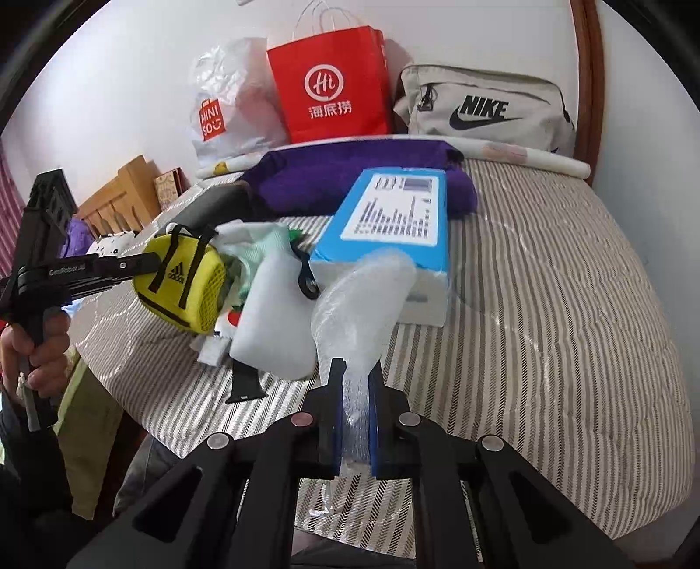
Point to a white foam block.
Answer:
[275,320]

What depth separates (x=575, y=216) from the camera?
0.881 feet

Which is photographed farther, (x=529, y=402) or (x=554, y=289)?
(x=554, y=289)

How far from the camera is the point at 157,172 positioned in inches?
31.06

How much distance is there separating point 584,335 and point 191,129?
0.855m

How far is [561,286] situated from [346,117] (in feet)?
1.655

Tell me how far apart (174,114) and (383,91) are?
2.375 ft

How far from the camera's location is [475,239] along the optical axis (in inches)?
9.95

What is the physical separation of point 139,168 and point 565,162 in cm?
131.1

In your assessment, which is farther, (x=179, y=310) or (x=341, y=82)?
(x=341, y=82)

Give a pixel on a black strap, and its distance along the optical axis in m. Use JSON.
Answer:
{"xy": [245, 385], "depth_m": 0.180}

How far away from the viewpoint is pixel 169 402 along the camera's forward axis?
17.5 centimetres

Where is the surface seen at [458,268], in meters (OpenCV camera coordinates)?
(0.093, -0.026, 0.229)

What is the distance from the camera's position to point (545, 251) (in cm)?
22.9

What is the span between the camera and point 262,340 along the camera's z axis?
0.165 meters

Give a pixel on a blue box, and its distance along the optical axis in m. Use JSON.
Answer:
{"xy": [393, 219], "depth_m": 0.186}

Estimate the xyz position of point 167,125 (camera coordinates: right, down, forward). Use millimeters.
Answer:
(-667, -608, 635)

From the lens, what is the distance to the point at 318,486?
0.128 meters

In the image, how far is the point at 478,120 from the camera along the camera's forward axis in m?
0.372

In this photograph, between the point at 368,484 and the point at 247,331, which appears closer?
the point at 368,484
